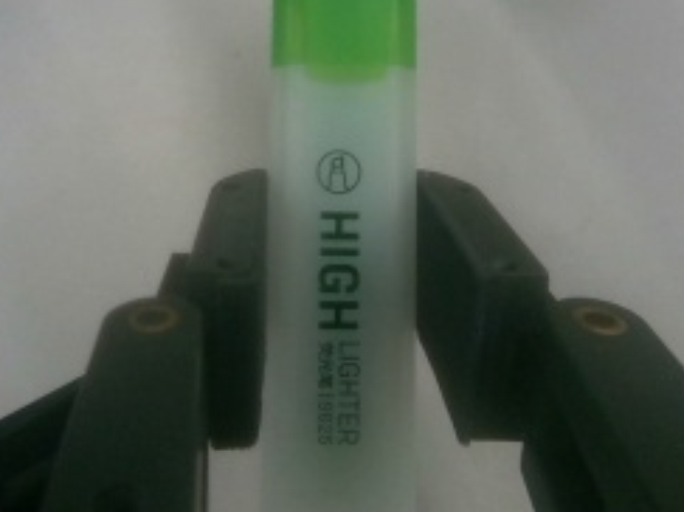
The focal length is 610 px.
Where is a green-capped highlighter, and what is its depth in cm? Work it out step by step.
Pixel: (336, 443)
Opposite edges: (271, 177), (415, 177)
Size in pixels = 415 - 271 = 144 px
Physical size ≈ 2.0 cm
Depth = focal length · physical size / size in pixels = 610 · 2.0 / 144 = 8.5 cm
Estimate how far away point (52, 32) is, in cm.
17.6
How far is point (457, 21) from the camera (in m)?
0.169
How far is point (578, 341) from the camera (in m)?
0.063
